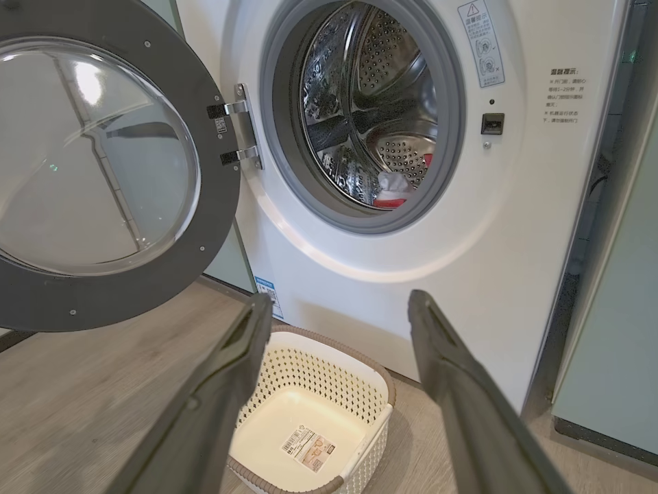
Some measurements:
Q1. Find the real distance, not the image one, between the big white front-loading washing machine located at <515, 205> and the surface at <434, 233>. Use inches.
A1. About 5 in.

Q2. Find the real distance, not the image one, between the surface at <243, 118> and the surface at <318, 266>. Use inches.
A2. About 12 in.

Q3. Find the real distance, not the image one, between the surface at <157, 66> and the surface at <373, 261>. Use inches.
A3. About 17 in.

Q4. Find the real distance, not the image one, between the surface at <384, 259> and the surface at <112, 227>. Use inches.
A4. About 17 in.

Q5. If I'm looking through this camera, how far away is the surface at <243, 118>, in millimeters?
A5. About 575 mm.

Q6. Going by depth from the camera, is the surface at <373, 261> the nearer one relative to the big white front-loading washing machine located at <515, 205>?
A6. No.

